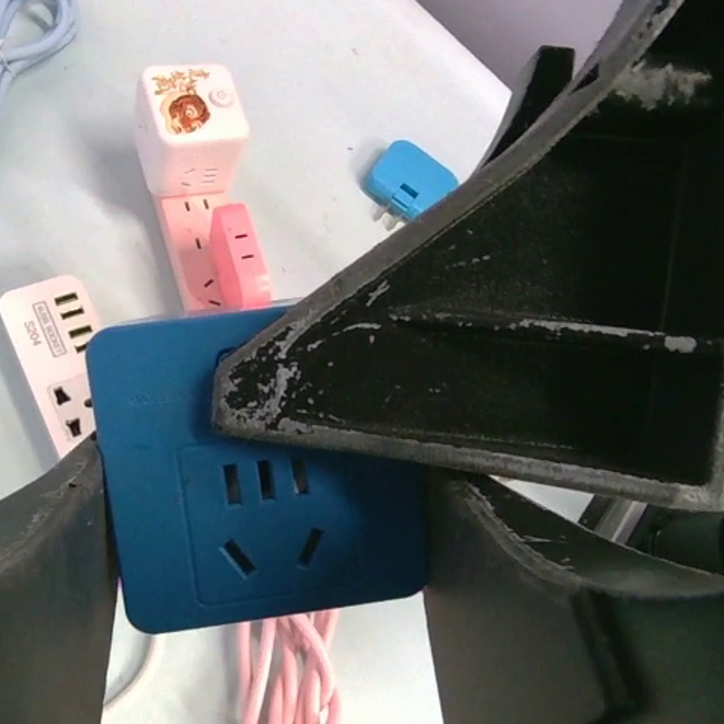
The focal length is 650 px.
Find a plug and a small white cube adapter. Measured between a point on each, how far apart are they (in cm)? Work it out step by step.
Plug: at (408, 184), depth ~ 49.8 cm
Small white cube adapter: at (190, 119), depth ~ 37.4 cm
Difference in the image plane ~ 14.9 cm
Depth difference = 49.8 - 37.4 = 12.4 cm
Straight-line distance = sqrt(difference in the image plane**2 + depth difference**2) = sqrt(14.9**2 + 12.4**2) = 19.4 cm
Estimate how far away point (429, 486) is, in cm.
12.3
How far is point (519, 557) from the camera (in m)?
0.083
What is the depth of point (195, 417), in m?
0.120
